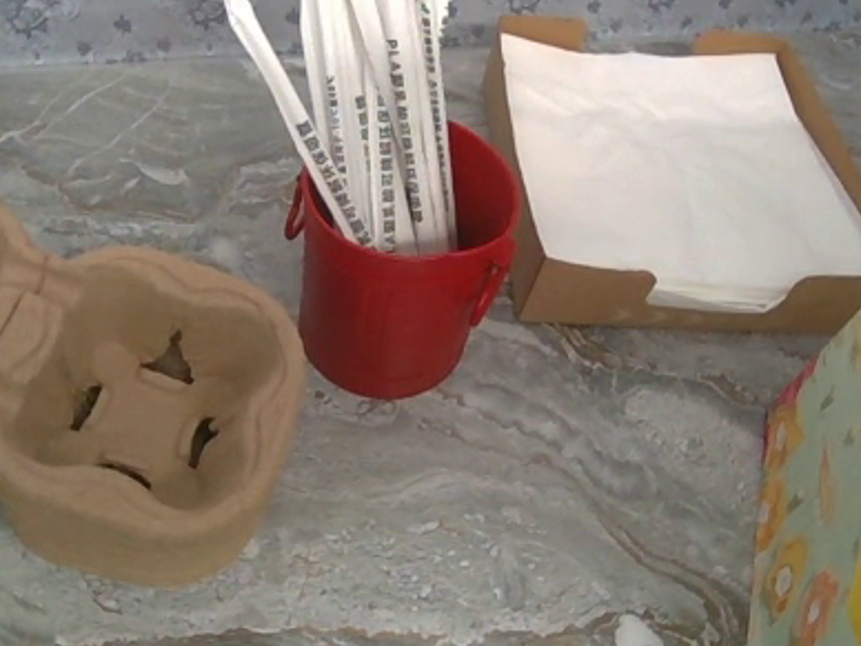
<question>Which way is the brown cardboard napkin tray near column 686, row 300 from the fingertips, left or right, and how far (cm)? Leave out the unit. Count right as positive.</question>
<answer>14.7</answer>
<question>lateral offset of the red cylindrical holder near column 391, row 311 from the gripper fingers (cm)? Leave out the unit. Count right as positive.</question>
<answer>-1.1</answer>
<question>How much approach distance remains between the fingertips and the brown cardboard napkin tray (cm)? Leave out the unit.</question>
<answer>34.8</answer>
<question>remaining TCP advance to the red cylindrical holder (cm)? Leave out the unit.</question>
<answer>27.3</answer>
